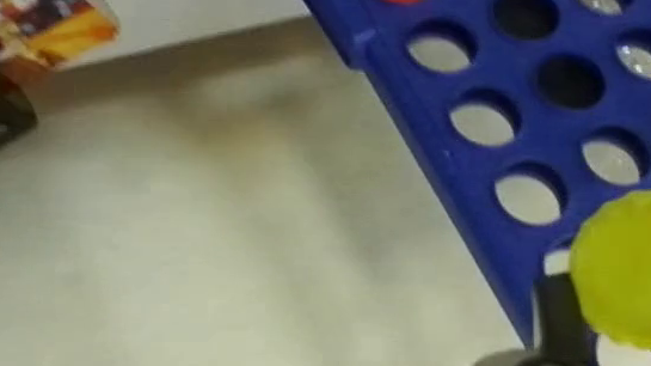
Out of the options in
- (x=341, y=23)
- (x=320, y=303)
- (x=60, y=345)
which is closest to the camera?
(x=341, y=23)

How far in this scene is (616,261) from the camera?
169 millimetres

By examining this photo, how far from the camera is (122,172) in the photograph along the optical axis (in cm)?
43.2

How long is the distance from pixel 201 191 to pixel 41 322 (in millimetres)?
90

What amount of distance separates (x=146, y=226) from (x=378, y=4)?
0.550 feet

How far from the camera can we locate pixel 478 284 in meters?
0.436

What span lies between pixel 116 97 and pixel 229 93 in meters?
0.053

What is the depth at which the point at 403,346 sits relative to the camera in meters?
0.410

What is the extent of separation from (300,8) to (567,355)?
12.83 inches

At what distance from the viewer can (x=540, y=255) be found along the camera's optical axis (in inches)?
10.62

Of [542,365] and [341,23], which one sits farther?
[341,23]

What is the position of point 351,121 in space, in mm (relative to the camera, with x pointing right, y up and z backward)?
(15, 32, -469)

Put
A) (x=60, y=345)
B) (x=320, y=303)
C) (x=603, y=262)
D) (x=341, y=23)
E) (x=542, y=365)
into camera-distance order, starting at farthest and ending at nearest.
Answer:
(x=320, y=303) > (x=60, y=345) > (x=341, y=23) > (x=603, y=262) > (x=542, y=365)

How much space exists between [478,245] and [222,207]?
18.5 cm

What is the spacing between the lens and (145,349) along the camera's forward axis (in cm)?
39.2

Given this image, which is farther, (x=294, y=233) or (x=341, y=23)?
(x=294, y=233)

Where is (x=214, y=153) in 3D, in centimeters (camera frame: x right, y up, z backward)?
(-5.2, 1.4, -44.5)

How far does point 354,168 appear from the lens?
0.455 m

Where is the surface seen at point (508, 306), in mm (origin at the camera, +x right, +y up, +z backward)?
(56, -39, -267)

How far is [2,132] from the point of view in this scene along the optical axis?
34.2 centimetres

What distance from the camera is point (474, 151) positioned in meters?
0.288

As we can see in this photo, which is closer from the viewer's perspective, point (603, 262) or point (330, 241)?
point (603, 262)

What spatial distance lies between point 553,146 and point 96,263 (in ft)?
0.711
